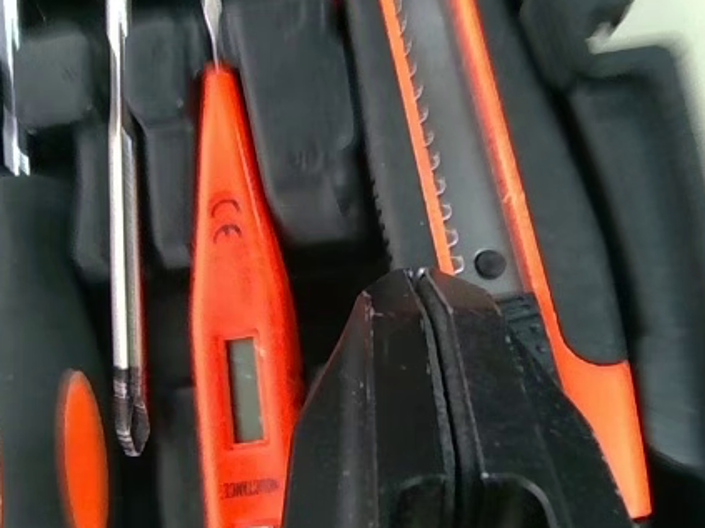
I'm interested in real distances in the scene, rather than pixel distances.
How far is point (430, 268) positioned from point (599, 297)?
2.7cm

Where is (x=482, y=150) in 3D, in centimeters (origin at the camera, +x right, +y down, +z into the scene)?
(2.2, -1.9, 10.9)

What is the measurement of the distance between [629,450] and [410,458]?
0.052 m

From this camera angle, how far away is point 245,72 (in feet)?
0.380

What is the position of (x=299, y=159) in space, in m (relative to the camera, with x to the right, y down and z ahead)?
(-0.009, -0.018, 0.111)

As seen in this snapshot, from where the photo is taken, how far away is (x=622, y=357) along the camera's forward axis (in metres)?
0.099

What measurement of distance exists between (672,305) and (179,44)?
0.309 feet

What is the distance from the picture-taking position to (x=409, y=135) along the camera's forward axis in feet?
0.362

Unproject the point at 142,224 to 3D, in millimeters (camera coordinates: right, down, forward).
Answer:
(-37, -7, 118)

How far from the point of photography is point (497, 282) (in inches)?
4.11

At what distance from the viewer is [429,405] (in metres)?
0.065

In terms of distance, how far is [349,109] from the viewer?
0.112 metres

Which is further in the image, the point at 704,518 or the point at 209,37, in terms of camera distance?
the point at 209,37

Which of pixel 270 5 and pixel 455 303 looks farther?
pixel 270 5

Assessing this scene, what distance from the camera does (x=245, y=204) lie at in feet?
0.365

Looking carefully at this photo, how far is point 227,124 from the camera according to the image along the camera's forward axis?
11.5 cm

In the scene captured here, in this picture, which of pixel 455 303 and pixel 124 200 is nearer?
pixel 455 303

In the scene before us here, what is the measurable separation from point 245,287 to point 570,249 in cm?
5.2

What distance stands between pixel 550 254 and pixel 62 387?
3.24 inches

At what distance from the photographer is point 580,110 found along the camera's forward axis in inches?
4.25

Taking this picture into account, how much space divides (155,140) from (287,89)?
1.01 inches
